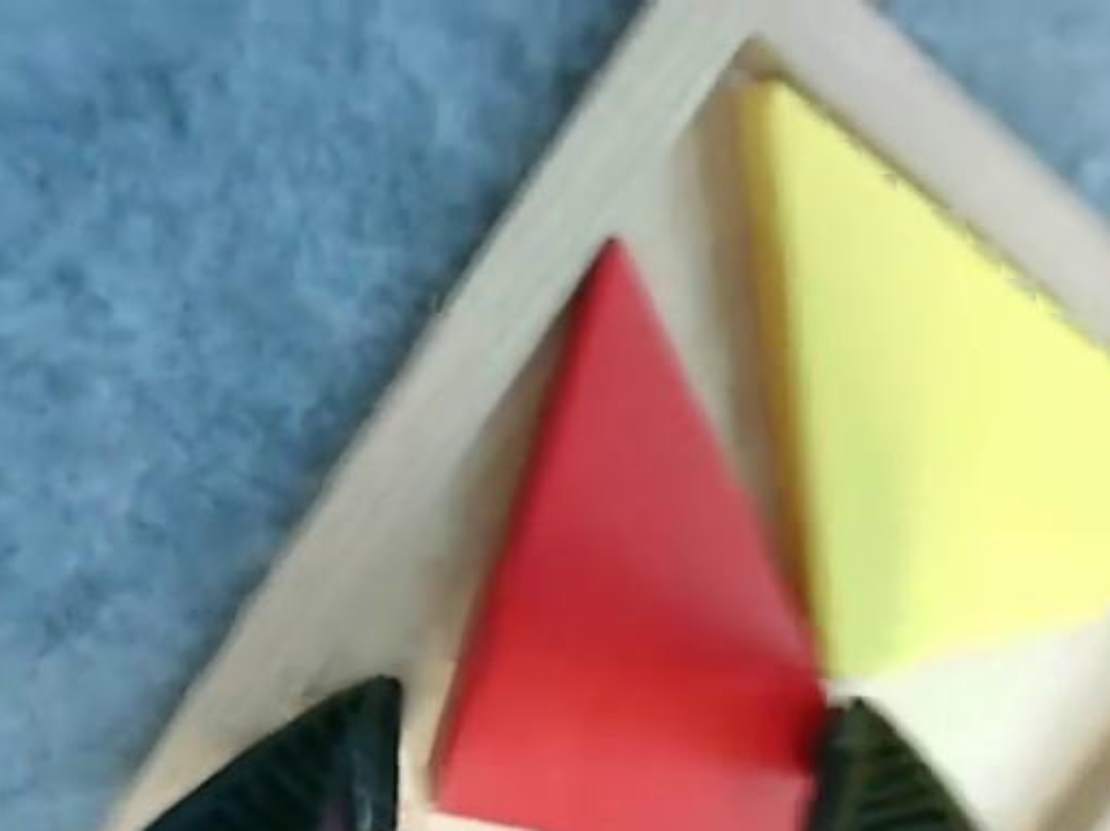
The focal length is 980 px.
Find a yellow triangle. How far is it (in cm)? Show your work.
Position in the image: (963, 436)
Endpoints: (777, 384), (1091, 345)
Span in pixels = √((1091 - 777)² + (384 - 345)²) = 316 px
Actual span ≈ 3.8 cm
Depth = focal length · actual span / span in pixels = 980 · 3.8 / 316 = 11.8 cm
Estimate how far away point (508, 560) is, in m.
0.112
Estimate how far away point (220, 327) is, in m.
0.109
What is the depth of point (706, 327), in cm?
11.4
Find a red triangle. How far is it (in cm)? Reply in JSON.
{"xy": [640, 705], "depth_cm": 11.7}
